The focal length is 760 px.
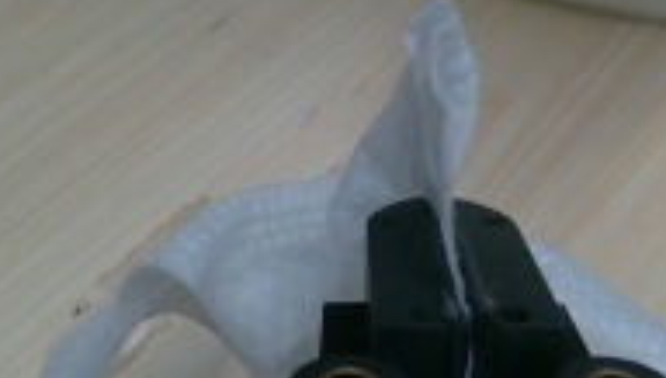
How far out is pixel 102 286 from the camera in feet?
0.802

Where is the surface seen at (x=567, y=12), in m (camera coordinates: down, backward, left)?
(-0.066, -0.280, -0.088)

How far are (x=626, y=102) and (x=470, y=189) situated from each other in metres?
0.065

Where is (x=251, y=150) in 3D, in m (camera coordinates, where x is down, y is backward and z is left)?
(-0.013, -0.264, 0.028)

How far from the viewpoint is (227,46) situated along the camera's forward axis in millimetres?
289

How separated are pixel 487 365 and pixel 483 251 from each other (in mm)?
20

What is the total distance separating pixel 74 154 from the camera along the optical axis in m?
0.272

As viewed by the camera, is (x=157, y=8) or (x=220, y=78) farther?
(x=157, y=8)

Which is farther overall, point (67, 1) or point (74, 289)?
point (67, 1)

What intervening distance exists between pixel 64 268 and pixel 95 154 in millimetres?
44

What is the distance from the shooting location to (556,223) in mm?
237

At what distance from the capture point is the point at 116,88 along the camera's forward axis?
285 millimetres

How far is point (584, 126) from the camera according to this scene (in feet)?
0.834

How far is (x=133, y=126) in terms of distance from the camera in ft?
0.904

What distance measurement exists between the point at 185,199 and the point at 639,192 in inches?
5.91

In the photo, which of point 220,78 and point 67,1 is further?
point 67,1

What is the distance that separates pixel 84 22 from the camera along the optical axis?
0.305 meters

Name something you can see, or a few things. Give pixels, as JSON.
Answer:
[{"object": "tissue", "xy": [414, 123]}]
